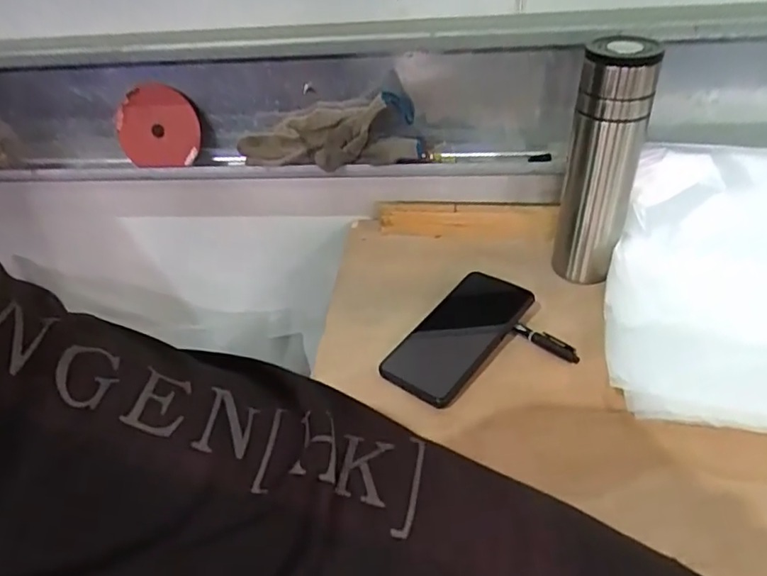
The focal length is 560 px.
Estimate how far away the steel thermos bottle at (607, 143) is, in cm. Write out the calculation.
Edge pixels: (626, 35), (572, 281)
Physical size ≈ 25.5 cm
Apparent size = √((626 - 572)² + (281 - 35)²) = 252 px
Depth = focal length × physical size / apparent size = 560 × 25.5 / 252 = 56.7 cm
